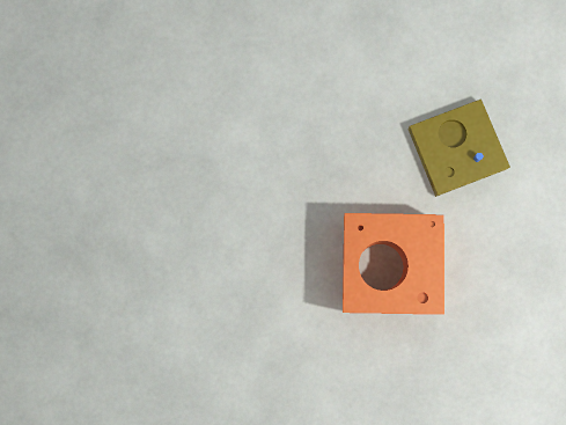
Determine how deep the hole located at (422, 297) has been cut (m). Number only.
0.004
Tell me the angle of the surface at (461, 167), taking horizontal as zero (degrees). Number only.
0
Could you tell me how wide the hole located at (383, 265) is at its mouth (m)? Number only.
0.037
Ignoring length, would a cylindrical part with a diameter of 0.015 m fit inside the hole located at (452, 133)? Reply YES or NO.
YES
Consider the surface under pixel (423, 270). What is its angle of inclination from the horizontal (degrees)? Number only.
0
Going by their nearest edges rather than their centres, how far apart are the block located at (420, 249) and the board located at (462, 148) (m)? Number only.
0.019
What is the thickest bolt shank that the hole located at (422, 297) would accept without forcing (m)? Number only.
0.008
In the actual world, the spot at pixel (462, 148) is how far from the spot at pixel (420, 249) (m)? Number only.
0.097
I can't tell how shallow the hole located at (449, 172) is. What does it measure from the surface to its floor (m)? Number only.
0.003
